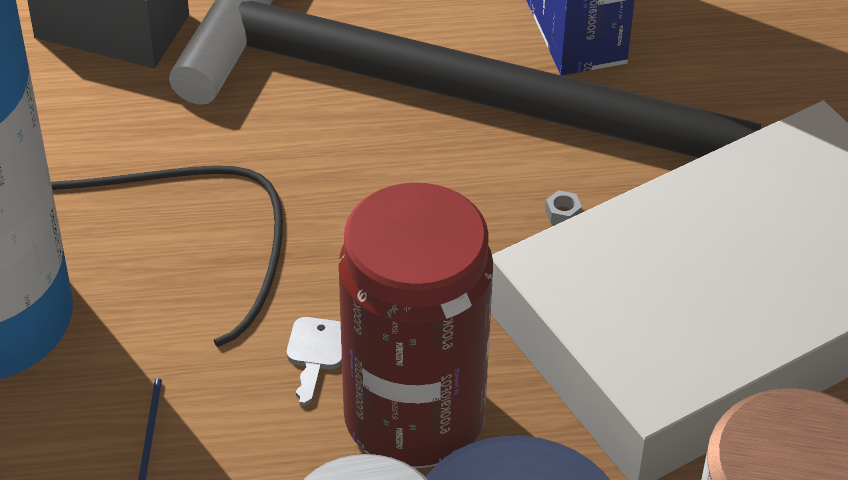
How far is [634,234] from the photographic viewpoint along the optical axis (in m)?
0.952

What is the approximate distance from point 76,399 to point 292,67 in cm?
24.3

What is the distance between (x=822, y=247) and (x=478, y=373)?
0.618 ft

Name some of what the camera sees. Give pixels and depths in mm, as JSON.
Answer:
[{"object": "jar", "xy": [415, 322], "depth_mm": 825}]

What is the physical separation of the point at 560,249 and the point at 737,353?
99 millimetres

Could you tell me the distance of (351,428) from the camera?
2.980 ft

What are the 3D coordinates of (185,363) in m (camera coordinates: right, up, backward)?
(-0.113, -0.059, -0.948)

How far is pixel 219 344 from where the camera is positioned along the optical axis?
95.2 cm

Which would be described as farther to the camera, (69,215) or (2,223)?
(69,215)

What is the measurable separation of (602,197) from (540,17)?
0.422 feet

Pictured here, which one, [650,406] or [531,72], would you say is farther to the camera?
[531,72]

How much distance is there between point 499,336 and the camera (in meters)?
0.961

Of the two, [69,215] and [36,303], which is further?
[69,215]

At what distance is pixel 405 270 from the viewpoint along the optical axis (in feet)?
2.682

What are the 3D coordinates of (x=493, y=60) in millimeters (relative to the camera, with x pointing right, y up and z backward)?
(37, 95, -1054)

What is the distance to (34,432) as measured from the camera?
92.1 cm

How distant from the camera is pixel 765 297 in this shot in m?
0.926

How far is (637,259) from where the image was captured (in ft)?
3.088
